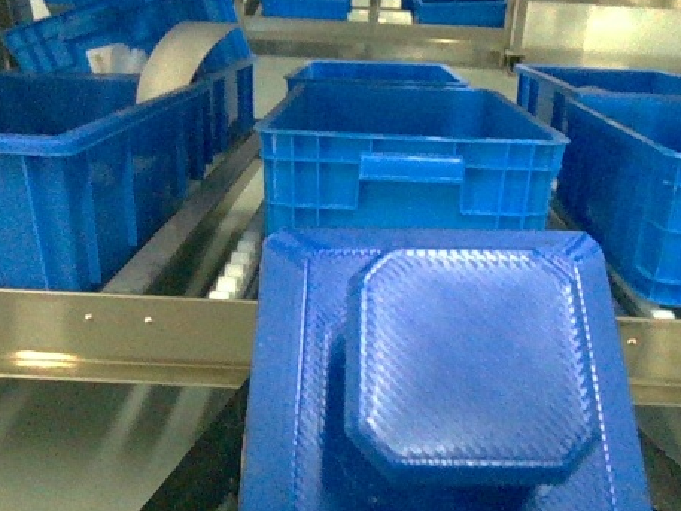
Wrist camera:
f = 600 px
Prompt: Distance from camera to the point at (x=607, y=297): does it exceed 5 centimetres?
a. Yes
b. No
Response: a.

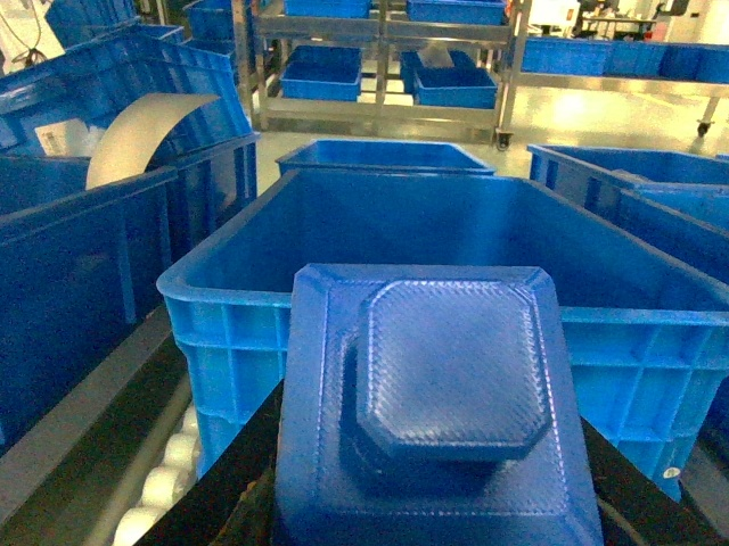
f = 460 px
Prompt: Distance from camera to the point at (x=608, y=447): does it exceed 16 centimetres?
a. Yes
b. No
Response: b.

